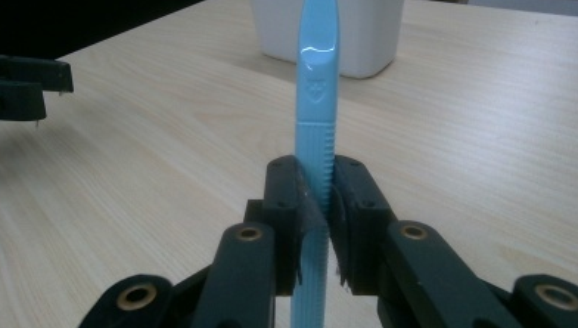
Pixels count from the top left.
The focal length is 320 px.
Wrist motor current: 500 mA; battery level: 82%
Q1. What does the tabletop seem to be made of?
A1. Wood or wood-look laminate

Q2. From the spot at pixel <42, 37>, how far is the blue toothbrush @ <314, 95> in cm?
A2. Approximately 57.4 centimetres.

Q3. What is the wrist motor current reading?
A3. 500 mA

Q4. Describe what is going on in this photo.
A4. A dark two-fingered gripper is holding a slim, light blue ridged stick upright, which looks like a toothbrush handle. Behind it, a pale container stands on a light wood-grain table. Part of another dark object shows at the left edge.

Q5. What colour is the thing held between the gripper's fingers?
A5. It is light blue.

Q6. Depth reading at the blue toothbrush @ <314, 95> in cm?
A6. About 7.7 centimetres.

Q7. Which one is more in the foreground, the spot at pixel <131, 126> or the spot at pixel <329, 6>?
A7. Going with the spot at pixel <329, 6>.

